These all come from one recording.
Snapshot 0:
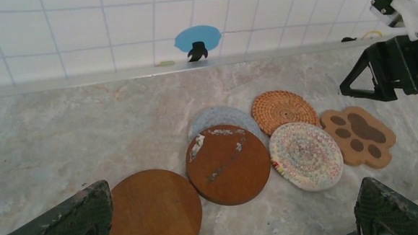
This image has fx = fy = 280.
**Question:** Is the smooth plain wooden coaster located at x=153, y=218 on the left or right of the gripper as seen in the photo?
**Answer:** left

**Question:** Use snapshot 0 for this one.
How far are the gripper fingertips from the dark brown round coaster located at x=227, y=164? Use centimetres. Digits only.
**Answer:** 26.8

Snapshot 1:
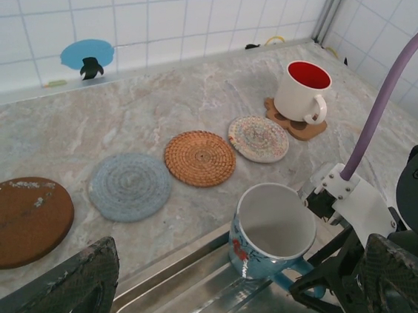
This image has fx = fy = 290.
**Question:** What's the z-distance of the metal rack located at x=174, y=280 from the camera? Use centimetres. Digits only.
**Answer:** 32.4

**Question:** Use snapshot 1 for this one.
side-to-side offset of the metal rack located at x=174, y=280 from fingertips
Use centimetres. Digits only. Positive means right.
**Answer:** -7.1

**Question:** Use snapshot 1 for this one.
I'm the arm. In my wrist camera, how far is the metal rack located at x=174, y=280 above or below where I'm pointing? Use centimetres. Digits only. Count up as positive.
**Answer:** -20.4

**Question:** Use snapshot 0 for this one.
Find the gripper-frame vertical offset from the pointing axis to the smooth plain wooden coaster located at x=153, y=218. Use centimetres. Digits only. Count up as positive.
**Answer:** -18.1

